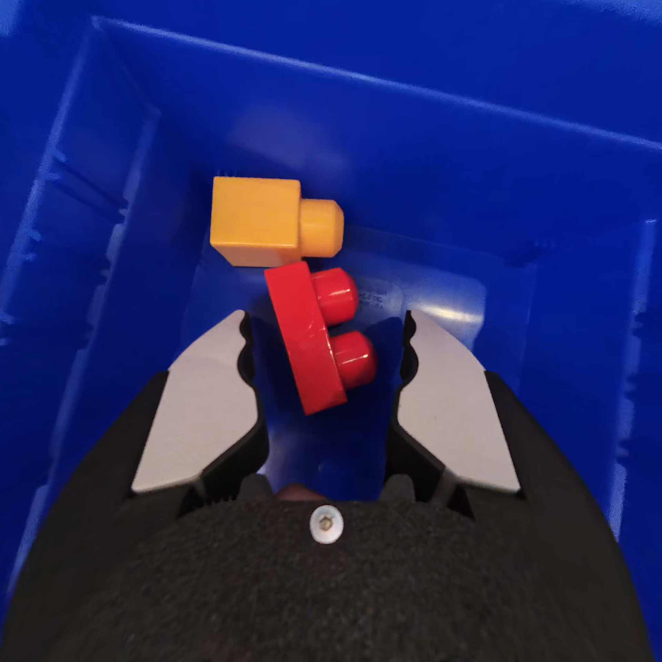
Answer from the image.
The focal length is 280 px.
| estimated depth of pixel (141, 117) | 100 millimeters |
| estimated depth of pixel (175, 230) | 130 millimeters |
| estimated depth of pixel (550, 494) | 57 millimeters |
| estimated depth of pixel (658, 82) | 67 millimeters |
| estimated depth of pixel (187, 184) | 131 millimeters |
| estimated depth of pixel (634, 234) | 108 millimeters |
